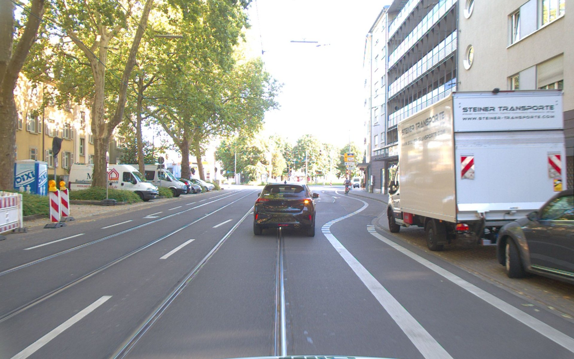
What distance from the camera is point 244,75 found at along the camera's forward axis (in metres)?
54.0

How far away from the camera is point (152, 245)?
36.3 ft

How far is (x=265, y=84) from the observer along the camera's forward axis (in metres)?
61.6

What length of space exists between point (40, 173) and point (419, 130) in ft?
66.4

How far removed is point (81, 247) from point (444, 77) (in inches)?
1248

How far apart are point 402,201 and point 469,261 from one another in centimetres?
419

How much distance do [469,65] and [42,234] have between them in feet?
76.3

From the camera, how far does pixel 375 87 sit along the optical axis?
176ft

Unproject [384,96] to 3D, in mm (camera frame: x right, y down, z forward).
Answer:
(9352, -7687, 48417)

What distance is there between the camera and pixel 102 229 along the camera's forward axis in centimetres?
1452

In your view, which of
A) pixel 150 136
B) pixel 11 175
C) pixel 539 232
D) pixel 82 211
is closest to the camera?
pixel 539 232

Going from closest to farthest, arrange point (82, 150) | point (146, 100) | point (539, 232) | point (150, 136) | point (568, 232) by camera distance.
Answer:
point (568, 232), point (539, 232), point (146, 100), point (82, 150), point (150, 136)

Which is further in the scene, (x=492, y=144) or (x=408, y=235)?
(x=408, y=235)

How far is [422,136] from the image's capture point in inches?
443

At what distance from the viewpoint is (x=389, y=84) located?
4762cm

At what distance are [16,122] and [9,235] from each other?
6996 millimetres

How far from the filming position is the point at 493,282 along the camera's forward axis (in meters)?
7.55

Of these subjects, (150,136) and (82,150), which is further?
(150,136)

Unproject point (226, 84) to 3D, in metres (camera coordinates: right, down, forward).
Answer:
(-6.77, -9.04, 49.93)

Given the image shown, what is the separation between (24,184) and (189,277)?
20340 mm

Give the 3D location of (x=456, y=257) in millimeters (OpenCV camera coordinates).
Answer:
(3379, 1573, 9919)

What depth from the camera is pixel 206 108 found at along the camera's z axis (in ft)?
142

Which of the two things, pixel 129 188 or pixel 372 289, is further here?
pixel 129 188
